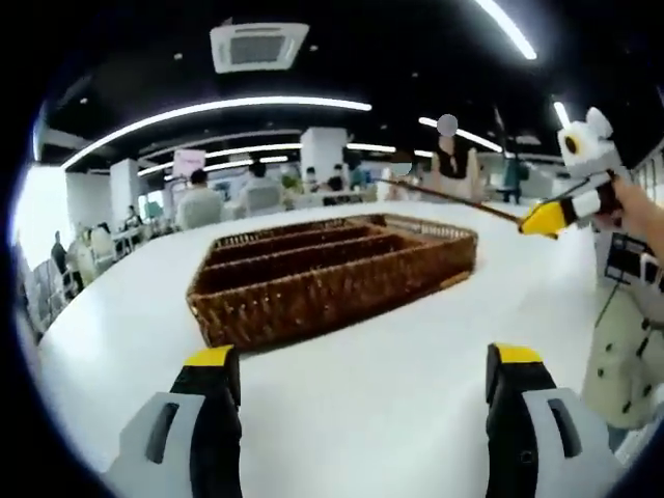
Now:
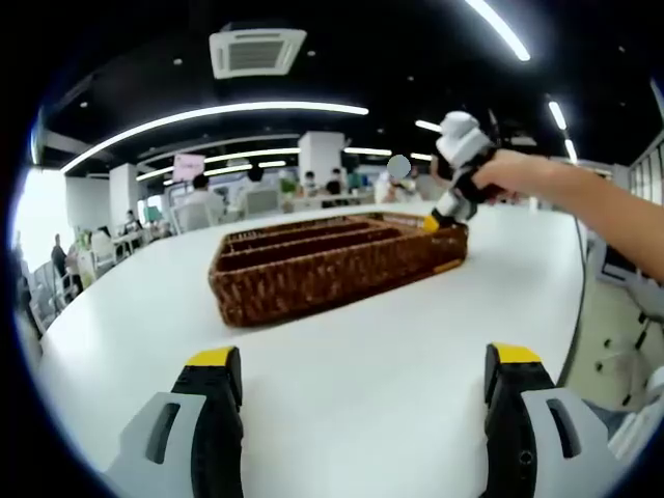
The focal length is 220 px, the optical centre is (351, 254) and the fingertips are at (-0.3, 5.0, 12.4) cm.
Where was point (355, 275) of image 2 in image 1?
[352, 295]
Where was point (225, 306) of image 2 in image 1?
[206, 330]
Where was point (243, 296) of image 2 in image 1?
[223, 321]
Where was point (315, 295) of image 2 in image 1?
[307, 318]
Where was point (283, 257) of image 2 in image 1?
[268, 277]
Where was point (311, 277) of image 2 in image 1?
[301, 299]
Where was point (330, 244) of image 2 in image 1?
[324, 256]
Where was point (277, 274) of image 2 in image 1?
[260, 298]
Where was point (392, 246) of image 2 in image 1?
[394, 260]
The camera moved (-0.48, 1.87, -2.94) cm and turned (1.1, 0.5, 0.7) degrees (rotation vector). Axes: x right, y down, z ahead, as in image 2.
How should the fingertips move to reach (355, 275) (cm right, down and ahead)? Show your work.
Match in image 1: (352, 295)
Lens distortion: small
With the camera's turn undone = (352, 295) rotated by (-1.1, -0.5, -0.7) degrees = (351, 299)
Parallax in y = 299 - 275 = 24 px
Pixels from centre = 299 - 254 = 45 px
Depth = (focal length · move down - pixels from centre · move ahead) / parallax = (220 · 1.87 - 45 · (-2.94)) / 24 = (411.4 - (-132.3)) / 24 = 543.7 / 24 = 22.7 cm
Right of the camera = (x - centre x) · depth / focal length = (355 - 351) · 22.7 / 220 = 0.4 cm
Down from the camera = (y - centre y) · depth / focal length = (275 - 254) · 22.7 / 220 = 2.2 cm
From the fingertips = (right, down, depth) - fingertips = (0.4, 2.2, 22.7) - (-0.3, 5.0, 12.4) = (0.7, -2.8, 10.3) cm
Would closing now pinch that exact spot? no
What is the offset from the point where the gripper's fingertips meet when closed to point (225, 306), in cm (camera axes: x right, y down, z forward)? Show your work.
Match in image 1: (206, 330)
Lens distortion: too large to triangulate
Estimated depth ≈ 16.6 cm
Right of the camera ≈ -11.1 cm
Down from the camera ≈ 4.5 cm
From the fingertips = (right, down, depth) - fingertips = (-11.1, 4.5, 16.6) - (-0.3, 5.0, 12.4) = (-10.8, -0.5, 4.2) cm
Would closing now pinch that exact spot? no
